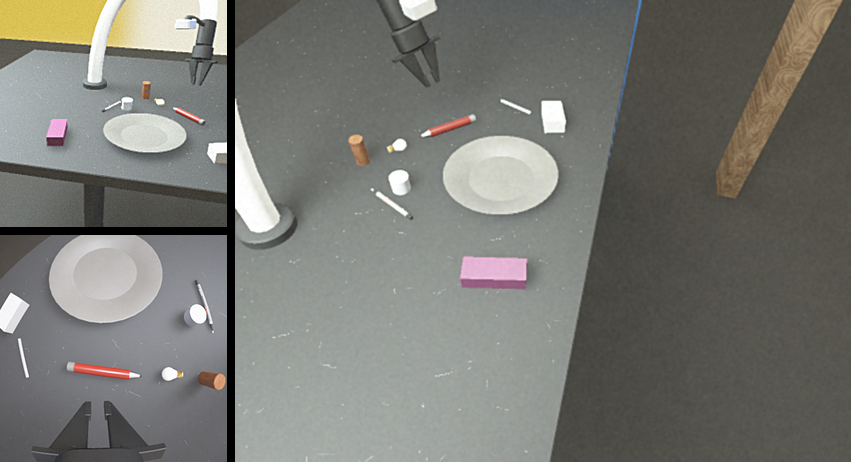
how far away is the plate located at (x=105, y=276) from the cylinder located at (x=211, y=380)
a. 81.6cm
b. 25.8cm
c. 37.9cm
d. 55.6cm
-> b
Range to the surface at (x=101, y=246)?
a. 27.0cm
b. 46.6cm
c. 139.0cm
d. 80.5cm
-> a
Give me the range from the camera to the cylinder located at (x=211, y=380).
a. 2.5cm
b. 20.0cm
c. 4.9cm
d. 9.9cm
-> b
What's the depth to the pen located at (x=204, y=304)?
a. 25.0cm
b. 47.0cm
-> a
what's the real distance the marker located at (x=102, y=371) to the block located at (x=11, y=313)
a. 9.9cm
b. 2.2cm
c. 20.9cm
d. 4.7cm
-> c
Please verify whether the lens is less than 20cm from the plate located at (x=105, y=276).
a. Yes
b. No
-> b
Which is further into the scene, the block located at (x=11, y=313) or the surface at (x=213, y=377)?
a. the block located at (x=11, y=313)
b. the surface at (x=213, y=377)
-> a
